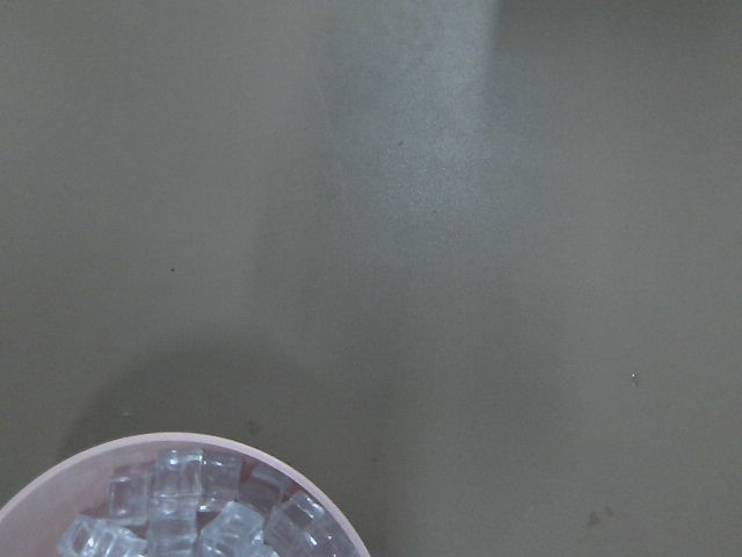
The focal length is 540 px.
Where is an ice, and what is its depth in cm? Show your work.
Position in the image: (220, 470)
Edges: (202, 480), (238, 482)
Apparent size = √((238 - 202)² + (482 - 480)²) = 36 px
Physical size ≈ 1.8 cm
Depth = focal length × physical size / apparent size = 540 × 1.8 / 36 = 27.0 cm
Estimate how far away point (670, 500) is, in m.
0.315
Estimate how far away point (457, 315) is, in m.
0.342
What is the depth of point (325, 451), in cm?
32.6
